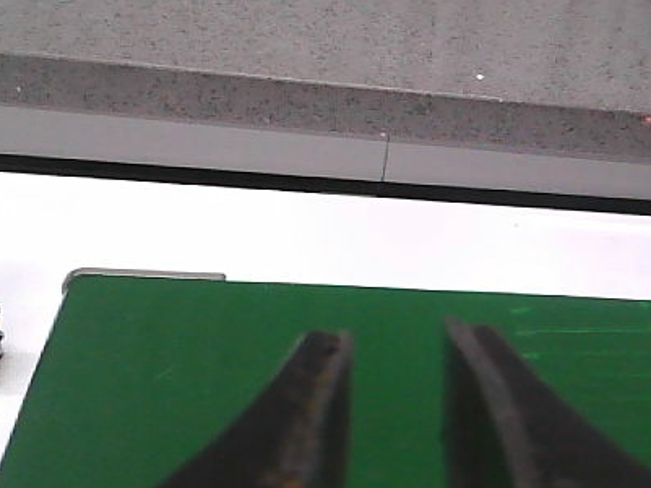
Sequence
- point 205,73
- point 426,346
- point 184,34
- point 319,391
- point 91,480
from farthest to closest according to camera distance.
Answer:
point 184,34 > point 205,73 > point 426,346 > point 91,480 > point 319,391

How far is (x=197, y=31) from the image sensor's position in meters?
0.605

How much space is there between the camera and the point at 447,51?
2.034 feet

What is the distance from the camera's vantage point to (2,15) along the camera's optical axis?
0.593 meters

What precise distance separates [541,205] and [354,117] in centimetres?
17.4

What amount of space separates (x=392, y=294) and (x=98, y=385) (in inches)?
6.00

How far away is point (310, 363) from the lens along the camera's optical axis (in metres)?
0.133

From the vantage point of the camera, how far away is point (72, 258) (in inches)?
21.36

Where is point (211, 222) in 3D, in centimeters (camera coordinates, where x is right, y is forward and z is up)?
(-8.1, 58.3, 1.5)

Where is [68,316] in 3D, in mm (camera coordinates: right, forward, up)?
(-123, 403, -35)

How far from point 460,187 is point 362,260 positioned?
0.386 feet

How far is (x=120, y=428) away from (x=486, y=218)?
0.349m

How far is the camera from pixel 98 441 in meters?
0.347

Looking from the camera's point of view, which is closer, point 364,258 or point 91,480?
point 91,480

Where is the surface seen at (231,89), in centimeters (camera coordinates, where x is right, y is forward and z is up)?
(-6.6, 56.5, 10.9)

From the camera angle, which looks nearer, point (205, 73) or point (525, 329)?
point (525, 329)

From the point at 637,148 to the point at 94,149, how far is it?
1.334 ft

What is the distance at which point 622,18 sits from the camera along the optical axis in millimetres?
710

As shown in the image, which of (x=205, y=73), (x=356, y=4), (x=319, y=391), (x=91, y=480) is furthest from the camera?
(x=356, y=4)

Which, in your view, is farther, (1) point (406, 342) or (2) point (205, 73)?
(2) point (205, 73)

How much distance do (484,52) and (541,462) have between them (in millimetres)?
571

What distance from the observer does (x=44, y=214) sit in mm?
576

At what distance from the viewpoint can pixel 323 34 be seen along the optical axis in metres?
0.622
